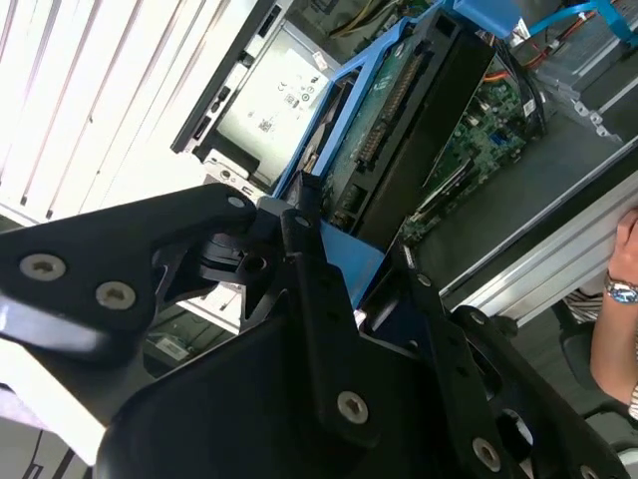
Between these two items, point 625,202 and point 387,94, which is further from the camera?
point 625,202

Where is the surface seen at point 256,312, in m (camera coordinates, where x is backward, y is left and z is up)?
(-0.104, 0.016, -0.020)

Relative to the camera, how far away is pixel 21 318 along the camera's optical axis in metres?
0.060

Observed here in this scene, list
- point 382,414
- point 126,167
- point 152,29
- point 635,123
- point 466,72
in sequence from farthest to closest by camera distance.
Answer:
point 126,167, point 152,29, point 635,123, point 466,72, point 382,414

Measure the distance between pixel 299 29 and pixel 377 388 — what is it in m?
0.327

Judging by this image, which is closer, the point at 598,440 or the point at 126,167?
the point at 598,440

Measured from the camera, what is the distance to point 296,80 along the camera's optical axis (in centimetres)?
34.8

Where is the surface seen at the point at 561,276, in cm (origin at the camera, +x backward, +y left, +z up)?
(-66.1, -41.3, -6.6)

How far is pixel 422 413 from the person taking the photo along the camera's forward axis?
7.8cm

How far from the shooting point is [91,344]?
0.204 feet

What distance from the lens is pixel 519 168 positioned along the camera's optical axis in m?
0.494

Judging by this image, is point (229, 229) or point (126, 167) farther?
point (126, 167)

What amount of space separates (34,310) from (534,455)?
103 millimetres

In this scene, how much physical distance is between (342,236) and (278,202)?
2.3cm

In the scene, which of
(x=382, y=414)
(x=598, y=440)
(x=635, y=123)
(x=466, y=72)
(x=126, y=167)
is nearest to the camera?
(x=382, y=414)

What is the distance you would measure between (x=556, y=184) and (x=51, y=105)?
2.080ft

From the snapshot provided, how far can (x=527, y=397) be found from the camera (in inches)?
3.82

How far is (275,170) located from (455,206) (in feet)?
0.969

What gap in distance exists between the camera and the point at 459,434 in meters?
0.069

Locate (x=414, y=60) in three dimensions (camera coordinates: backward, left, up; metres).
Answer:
(-0.127, -0.031, 0.057)

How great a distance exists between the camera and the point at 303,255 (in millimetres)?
96

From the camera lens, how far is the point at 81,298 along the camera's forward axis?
0.210ft

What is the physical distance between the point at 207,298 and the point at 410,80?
2.140ft
